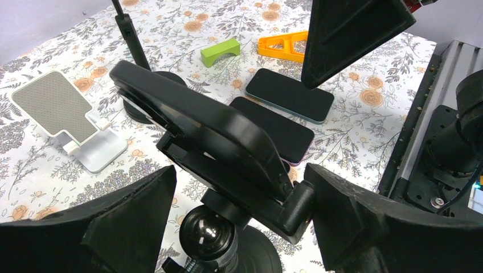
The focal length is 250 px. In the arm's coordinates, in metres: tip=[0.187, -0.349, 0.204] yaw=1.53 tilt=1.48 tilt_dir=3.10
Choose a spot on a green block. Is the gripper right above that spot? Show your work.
Green block: pixel (228, 46)
Where the gripper would land: (241, 238)
Offset right in the picture ≈ -0.024 m
Offset up in the picture ≈ 0.347 m
Picture right, in the arm's axes = (cos(yaw), sin(yaw)) = (cos(1.53), sin(1.53)) = (0.041, 0.999)
Picture up, in the arm's axes = (-sin(yaw), cos(yaw)) = (-0.999, 0.041)
Move = offset right · picture right + offset up · picture up = -0.024 · (0.041, 0.999) + 0.347 · (-0.999, 0.041) = (-0.348, -0.010) m
Goal = tip + move = (0.187, -0.349) + (-0.348, -0.010) = (-0.161, -0.359) m
Length of the move = √((-0.348)² + (-0.010)²) = 0.348 m
Lined up (within 0.02 m)? 0.348 ≥ 0.02, so no
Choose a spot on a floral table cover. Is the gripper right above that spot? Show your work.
Floral table cover: pixel (47, 184)
Where the gripper would land: (241, 238)
Offset right in the picture ≈ -0.279 m
Offset up in the picture ≈ 0.077 m
Picture right, in the arm's axes = (cos(yaw), sin(yaw)) = (cos(1.53), sin(1.53)) = (0.041, 0.999)
Picture up, in the arm's axes = (-sin(yaw), cos(yaw)) = (-0.999, 0.041)
Move = offset right · picture right + offset up · picture up = -0.279 · (0.041, 0.999) + 0.077 · (-0.999, 0.041) = (-0.088, -0.276) m
Goal = tip + move = (0.187, -0.349) + (-0.088, -0.276) = (0.099, -0.625) m
Length of the move = √((-0.088)² + (-0.276)²) = 0.290 m
Lined up (within 0.02 m)? 0.290 ≥ 0.02, so no
